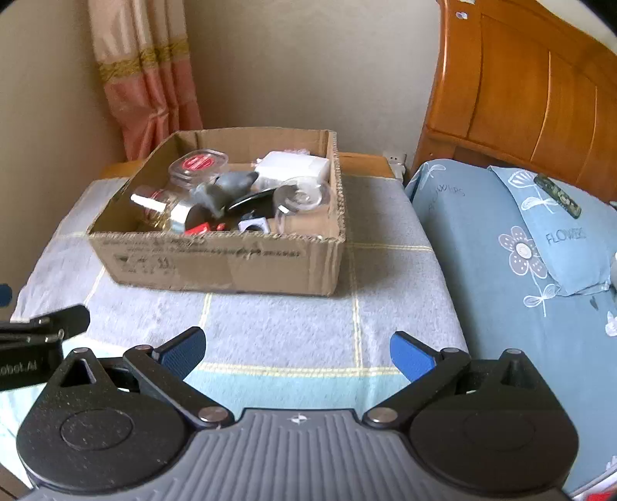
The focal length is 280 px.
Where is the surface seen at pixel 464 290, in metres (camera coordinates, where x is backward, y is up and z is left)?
(-0.441, -0.047, -0.289)

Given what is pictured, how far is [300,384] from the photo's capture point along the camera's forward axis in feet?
0.74

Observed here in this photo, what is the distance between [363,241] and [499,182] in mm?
614

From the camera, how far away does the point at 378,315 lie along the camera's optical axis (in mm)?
272

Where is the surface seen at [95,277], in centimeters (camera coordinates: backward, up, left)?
(-28.8, -1.8, 25.0)

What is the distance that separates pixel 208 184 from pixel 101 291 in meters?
0.18

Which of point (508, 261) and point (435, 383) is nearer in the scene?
point (435, 383)

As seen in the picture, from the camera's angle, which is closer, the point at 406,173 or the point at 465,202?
the point at 465,202

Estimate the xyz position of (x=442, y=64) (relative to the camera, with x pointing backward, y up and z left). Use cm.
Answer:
(-54.1, 51.5, -37.3)

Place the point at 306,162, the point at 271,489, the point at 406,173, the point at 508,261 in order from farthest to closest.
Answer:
1. the point at 406,173
2. the point at 508,261
3. the point at 306,162
4. the point at 271,489

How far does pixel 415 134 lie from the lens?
866 millimetres

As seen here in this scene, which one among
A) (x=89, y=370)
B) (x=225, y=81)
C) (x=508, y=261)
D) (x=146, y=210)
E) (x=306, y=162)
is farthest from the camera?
(x=225, y=81)

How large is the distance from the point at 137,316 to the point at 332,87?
0.86 metres

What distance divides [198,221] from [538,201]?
0.73 m

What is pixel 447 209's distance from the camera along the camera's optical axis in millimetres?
564

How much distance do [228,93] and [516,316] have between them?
1.01 meters

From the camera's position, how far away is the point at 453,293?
464 mm

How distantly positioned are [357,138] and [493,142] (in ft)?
1.52

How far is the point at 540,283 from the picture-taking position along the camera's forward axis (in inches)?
16.71

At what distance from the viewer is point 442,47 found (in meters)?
0.52

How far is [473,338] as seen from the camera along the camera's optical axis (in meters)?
0.38

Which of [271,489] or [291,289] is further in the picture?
[291,289]

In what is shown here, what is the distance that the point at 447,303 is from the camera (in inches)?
11.05
